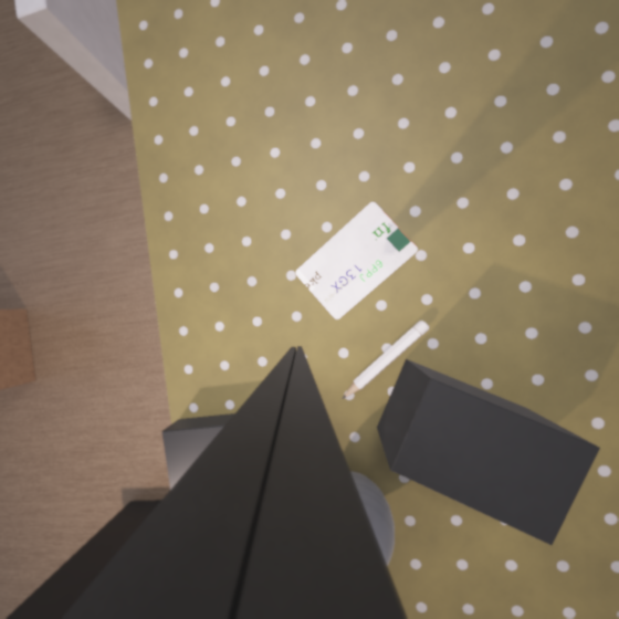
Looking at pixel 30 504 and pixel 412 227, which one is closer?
pixel 412 227

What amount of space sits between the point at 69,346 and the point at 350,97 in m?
1.836

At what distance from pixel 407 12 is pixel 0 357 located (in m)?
2.060

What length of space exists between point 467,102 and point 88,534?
230.2cm

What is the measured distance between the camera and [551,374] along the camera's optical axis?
0.167 m

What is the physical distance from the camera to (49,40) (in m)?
0.845

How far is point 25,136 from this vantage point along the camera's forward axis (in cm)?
129.8

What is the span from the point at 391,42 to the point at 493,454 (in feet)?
0.990

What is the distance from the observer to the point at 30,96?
1.290m

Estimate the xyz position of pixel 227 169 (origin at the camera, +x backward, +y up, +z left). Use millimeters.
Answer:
(-196, 123, 73)

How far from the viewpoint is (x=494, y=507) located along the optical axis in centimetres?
12.7

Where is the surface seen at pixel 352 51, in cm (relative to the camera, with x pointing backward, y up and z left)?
(-18.1, 21.0, -3.5)

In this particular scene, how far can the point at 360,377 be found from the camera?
0.178m

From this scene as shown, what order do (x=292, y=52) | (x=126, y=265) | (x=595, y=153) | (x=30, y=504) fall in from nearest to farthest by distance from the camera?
(x=595, y=153) → (x=292, y=52) → (x=126, y=265) → (x=30, y=504)

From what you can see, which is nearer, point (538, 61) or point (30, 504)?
point (538, 61)

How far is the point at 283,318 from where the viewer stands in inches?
7.55

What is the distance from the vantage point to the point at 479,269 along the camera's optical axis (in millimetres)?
172

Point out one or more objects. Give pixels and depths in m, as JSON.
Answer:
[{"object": "box", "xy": [483, 451], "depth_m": 0.127}, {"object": "pencil", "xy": [387, 357], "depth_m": 0.173}, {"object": "card", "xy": [356, 260], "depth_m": 0.182}]
